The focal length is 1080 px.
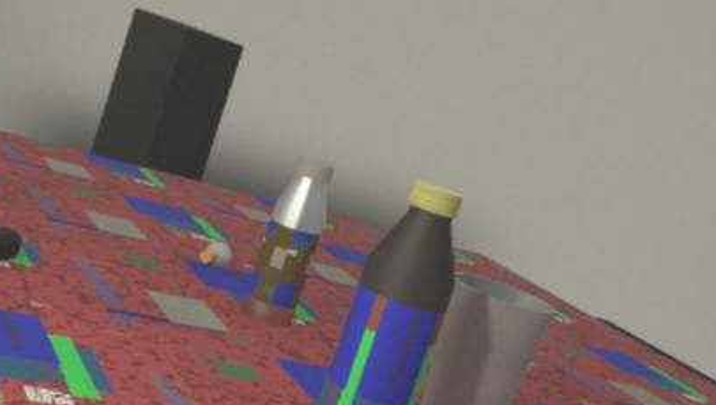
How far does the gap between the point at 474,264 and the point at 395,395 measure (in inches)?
38.33

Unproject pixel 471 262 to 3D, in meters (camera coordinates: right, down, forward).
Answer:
(0.167, 0.089, 1.583)

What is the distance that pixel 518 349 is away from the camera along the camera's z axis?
704 mm

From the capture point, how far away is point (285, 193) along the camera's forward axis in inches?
34.10

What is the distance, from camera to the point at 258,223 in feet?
4.31

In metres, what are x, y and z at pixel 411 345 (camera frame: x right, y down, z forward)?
(0.030, 0.082, 0.612)

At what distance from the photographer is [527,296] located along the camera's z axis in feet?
2.49

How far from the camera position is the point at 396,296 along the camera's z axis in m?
0.61

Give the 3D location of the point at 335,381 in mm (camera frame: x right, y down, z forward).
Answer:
(-13, 103, 624)

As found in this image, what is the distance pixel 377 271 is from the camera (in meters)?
0.61

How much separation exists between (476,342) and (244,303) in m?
0.24

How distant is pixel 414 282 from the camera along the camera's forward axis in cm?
60.5

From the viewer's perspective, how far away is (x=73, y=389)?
597mm

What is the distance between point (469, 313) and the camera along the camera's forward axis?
70.4 centimetres

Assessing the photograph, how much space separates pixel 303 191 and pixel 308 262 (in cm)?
5.9
